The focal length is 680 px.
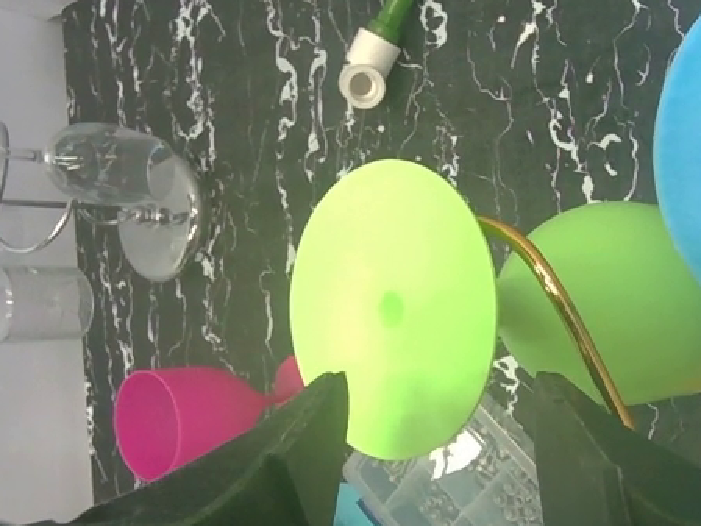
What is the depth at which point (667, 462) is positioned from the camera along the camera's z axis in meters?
0.085

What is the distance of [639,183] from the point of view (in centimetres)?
44.3

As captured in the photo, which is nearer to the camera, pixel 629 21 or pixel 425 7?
pixel 629 21

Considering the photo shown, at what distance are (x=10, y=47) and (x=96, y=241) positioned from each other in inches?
11.38

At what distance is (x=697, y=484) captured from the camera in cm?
7.6

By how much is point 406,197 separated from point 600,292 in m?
0.081

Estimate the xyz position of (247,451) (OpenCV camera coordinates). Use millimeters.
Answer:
(-14, 27, 98)

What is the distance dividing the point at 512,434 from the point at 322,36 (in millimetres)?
395

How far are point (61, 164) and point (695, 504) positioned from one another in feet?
1.940

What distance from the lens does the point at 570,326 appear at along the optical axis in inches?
5.57

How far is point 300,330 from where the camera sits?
19.5 centimetres

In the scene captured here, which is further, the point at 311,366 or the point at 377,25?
the point at 377,25

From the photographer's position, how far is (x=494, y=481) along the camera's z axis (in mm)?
474

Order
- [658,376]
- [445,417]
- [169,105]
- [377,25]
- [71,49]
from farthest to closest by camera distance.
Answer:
[71,49], [169,105], [377,25], [658,376], [445,417]

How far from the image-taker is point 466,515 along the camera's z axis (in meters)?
0.490

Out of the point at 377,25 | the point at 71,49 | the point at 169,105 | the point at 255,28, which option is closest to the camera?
the point at 377,25

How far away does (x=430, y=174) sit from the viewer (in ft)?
0.520

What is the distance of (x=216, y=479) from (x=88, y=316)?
1.985 feet

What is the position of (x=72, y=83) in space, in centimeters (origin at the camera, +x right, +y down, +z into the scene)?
(-34.6, -22.6, 92.3)

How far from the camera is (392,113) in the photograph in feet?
1.919

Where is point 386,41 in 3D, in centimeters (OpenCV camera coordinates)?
(3.1, -17.8, 55.6)

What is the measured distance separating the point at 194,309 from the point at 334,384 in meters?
0.648
